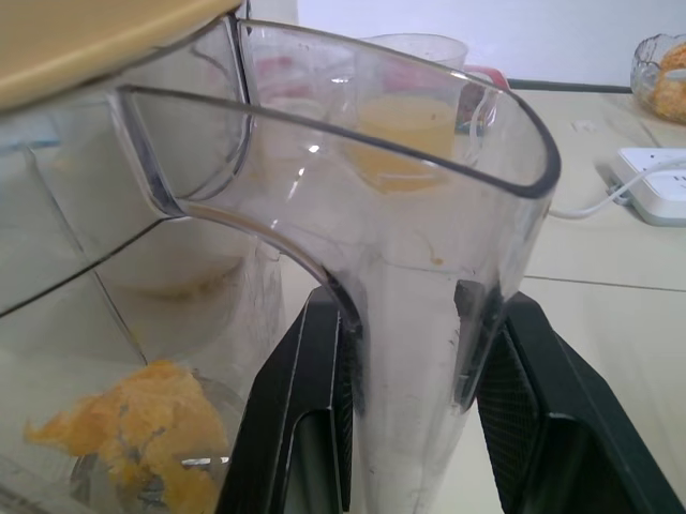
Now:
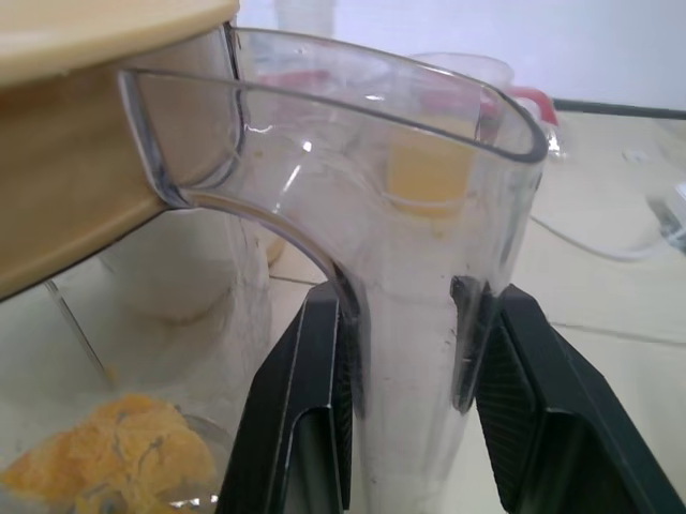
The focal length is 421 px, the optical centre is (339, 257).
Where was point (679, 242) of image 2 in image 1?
[622, 199]
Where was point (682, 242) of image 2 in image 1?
[625, 199]
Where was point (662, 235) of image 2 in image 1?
[608, 194]
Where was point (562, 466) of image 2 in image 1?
on the gripper
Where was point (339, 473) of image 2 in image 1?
on the gripper
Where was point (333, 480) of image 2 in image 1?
on the gripper
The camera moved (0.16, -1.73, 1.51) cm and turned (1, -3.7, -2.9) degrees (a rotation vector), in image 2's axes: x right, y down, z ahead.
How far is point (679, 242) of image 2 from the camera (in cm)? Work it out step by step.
In image 1: (622, 199)
Lens distortion: small
Without the rotation = (622, 199) rotated by (-1, 3.7, 2.9) degrees = (665, 220)
Shift in y = 220 - 242 = -22 px
Pixels from centre = 220 - 257 = -37 px
Depth = (focal length * move down - pixels from centre * move ahead) / shift = (421 * (-1.73) - (-37) * 1.51) / (-22) = (-728.33 - (-55.87)) / (-22) = -672.46 / (-22) = 30.6 cm
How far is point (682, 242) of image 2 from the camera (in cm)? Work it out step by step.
In image 1: (625, 199)
Lens distortion: small
Without the rotation = (625, 199) rotated by (-1, 3.7, 2.9) degrees = (669, 220)
Shift in y = 220 - 242 = -22 px
Pixels from centre = 220 - 257 = -37 px
Depth = (focal length * move down - pixels from centre * move ahead) / shift = (421 * (-1.73) - (-37) * 1.51) / (-22) = (-728.33 - (-55.87)) / (-22) = -672.46 / (-22) = 30.6 cm
